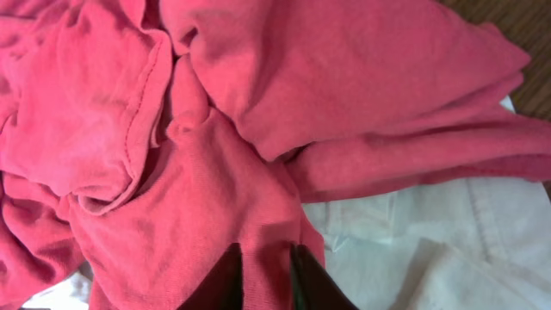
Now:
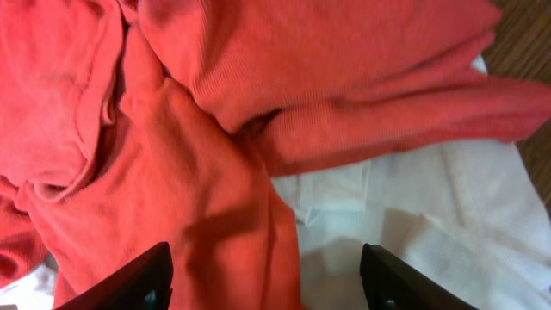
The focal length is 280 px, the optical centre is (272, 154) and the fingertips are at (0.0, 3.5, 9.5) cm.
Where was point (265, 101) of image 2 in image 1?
[305, 135]
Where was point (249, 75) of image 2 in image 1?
[291, 111]
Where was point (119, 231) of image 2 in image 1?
[154, 246]
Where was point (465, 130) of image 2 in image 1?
[492, 167]
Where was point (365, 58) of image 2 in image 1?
[399, 97]
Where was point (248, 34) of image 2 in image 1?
[291, 74]
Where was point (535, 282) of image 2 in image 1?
out of view
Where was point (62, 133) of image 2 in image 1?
[111, 153]
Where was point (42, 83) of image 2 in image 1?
[93, 104]
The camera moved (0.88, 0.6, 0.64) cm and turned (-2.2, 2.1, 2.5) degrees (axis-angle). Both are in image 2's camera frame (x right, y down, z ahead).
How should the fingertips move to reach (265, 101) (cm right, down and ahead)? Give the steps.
Match in image 1: (305, 135)
Lens distortion: small
Without the rotation = (305, 135) rotated by (2.2, -2.1, -2.5) degrees = (294, 123)
Parallax in x = 294 - 265 = 29 px
Pixels from centre = 294 - 272 = 22 px
Depth = (focal length * move right - pixels from centre * move ahead) / parallax = (280 * 0.88 - 22 * 0.64) / 29 = (246.4 - 14.08) / 29 = 232.32 / 29 = 8.0 cm
Right of the camera = (x - centre x) * depth / focal length = (265 - 272) * 8.0 / 280 = -0.2 cm
Down from the camera = (y - centre y) * depth / focal length = (101 - 154) * 8.0 / 280 = -1.5 cm
Offset = (right, down, depth) - fingertips = (-0.2, -1.5, 8.0) - (0.0, 3.5, 9.5) = (-0.2, -5.0, -1.5) cm
Between the fingers? no
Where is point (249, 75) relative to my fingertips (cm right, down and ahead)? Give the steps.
Match in image 1: (291, 111)
Lens distortion: small
Without the rotation = (291, 111) rotated by (2.2, -2.1, -2.5) degrees = (279, 99)
Parallax in x = 279 - 249 = 30 px
Pixels from centre = 279 - 272 = 7 px
Depth = (focal length * move right - pixels from centre * move ahead) / parallax = (280 * 0.88 - 7 * 0.64) / 30 = (246.4 - 4.48) / 30 = 241.92 / 30 = 8.1 cm
Right of the camera = (x - centre x) * depth / focal length = (249 - 272) * 8.1 / 280 = -0.7 cm
Down from the camera = (y - centre y) * depth / focal length = (75 - 154) * 8.1 / 280 = -2.3 cm
Offset = (right, down, depth) - fingertips = (-0.7, -2.3, 8.1) - (0.0, 3.5, 9.5) = (-0.7, -5.8, -1.4) cm
Between the fingers? no
